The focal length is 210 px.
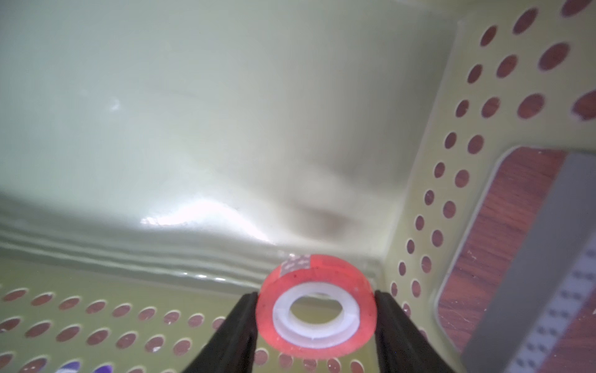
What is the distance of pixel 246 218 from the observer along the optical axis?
13.8cm

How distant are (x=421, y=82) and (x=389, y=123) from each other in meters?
0.028

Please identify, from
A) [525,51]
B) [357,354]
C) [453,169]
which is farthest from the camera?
[357,354]

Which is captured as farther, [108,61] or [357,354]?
[357,354]

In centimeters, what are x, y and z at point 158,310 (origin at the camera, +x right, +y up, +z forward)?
(-9.4, -7.3, 13.3)

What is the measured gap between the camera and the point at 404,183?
0.141 meters

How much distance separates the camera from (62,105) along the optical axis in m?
0.114

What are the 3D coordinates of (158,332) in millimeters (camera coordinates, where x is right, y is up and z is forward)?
(-87, -79, 123)

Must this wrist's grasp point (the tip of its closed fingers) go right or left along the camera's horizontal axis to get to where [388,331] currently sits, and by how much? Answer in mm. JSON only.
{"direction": "right", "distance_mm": 32}

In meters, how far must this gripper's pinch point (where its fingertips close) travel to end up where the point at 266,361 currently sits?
0.057

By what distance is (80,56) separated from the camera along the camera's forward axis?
0.109m

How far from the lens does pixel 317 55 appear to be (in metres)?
0.117

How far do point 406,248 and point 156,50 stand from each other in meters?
0.179

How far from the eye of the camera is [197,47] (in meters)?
0.112

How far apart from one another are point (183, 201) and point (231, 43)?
9.2cm

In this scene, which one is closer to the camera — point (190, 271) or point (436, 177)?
point (436, 177)

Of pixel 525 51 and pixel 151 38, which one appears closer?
pixel 525 51

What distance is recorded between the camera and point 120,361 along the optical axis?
108mm

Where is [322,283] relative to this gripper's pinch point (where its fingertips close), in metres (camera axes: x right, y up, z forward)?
(0.007, 0.015, -0.011)

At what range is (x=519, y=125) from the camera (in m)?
0.083

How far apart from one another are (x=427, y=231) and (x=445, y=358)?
0.179 ft

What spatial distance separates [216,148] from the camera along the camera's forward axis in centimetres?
12.6

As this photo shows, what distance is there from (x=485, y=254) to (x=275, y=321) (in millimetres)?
172

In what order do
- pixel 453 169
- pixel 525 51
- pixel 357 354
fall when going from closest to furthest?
1. pixel 525 51
2. pixel 453 169
3. pixel 357 354

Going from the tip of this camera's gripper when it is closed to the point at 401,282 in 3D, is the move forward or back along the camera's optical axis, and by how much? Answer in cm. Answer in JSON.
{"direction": "forward", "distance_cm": 3.6}

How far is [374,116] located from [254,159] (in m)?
0.078

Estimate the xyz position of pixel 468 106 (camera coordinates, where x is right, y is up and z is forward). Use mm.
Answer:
(83, 39, 106)
